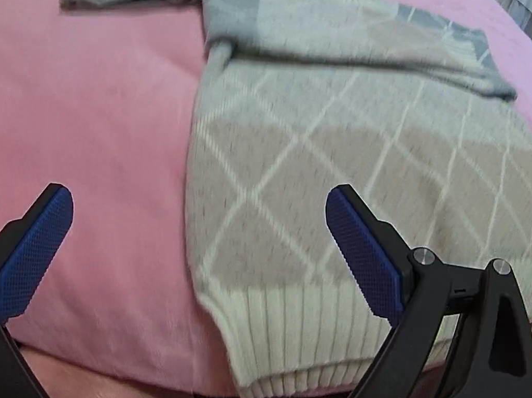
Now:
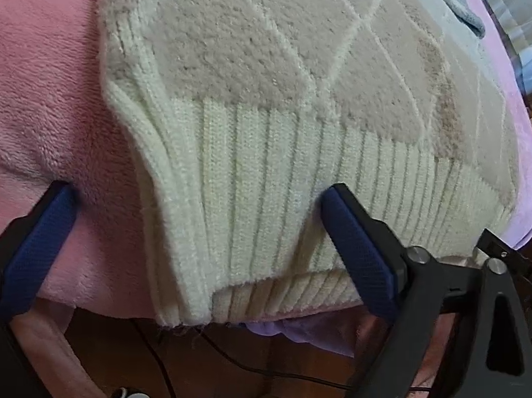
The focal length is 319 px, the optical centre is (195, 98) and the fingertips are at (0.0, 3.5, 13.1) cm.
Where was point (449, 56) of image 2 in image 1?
[458, 170]
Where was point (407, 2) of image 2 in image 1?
[412, 143]
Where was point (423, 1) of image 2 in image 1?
[435, 123]
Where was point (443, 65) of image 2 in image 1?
[441, 193]
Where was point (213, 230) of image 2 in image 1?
[257, 350]
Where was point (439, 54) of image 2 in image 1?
[438, 184]
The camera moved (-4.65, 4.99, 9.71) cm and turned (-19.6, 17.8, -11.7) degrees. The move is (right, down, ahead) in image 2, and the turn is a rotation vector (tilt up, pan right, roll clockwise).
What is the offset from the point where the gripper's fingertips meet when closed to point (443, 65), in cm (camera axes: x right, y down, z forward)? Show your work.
In image 1: (441, 193)
Lens distortion: noticeable, but triangulation still works here
Without the rotation = (441, 193) rotated by (19.6, -17.8, 11.7) degrees = (293, 105)
Shift in x = 293 - 443 = -150 px
Pixels from centre = 293 - 195 = 98 px
Depth = (focal length · move right - pixels from centre · move ahead) / shift = (319 · (-4.65) - 98 · 9.71) / (-150) = (-1483.35 - 951.58) / (-150) = -2434.93 / (-150) = 16.2 cm
Right of the camera ≈ 16.2 cm
Down from the camera ≈ -2.2 cm
From the fingertips = (right, down, depth) - fingertips = (16.2, -2.2, 16.2) - (0.0, 3.5, 13.1) = (16.2, -5.7, 3.1) cm
Would the fingertips close on that exact spot? no
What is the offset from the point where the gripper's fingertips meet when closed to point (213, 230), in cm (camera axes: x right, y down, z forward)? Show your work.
In image 1: (257, 350)
Lens distortion: noticeable, but triangulation still works here
Without the rotation = (257, 350) rotated by (19.6, -17.8, 11.7) degrees = (121, 204)
Shift in x = 121 - 213 = -92 px
Pixels from centre = 121 - 195 = -74 px
Depth = (focal length · move right - pixels from centre · move ahead) / shift = (319 · (-4.65) - (-74) · 9.71) / (-92) = (-1483.35 - (-718.54)) / (-92) = -764.81 / (-92) = 8.3 cm
Right of the camera ≈ 0.5 cm
Down from the camera ≈ 3.7 cm
From the fingertips = (right, down, depth) - fingertips = (0.5, 3.7, 8.3) - (0.0, 3.5, 13.1) = (0.5, 0.2, -4.8) cm
Would the fingertips close on that exact spot? maybe
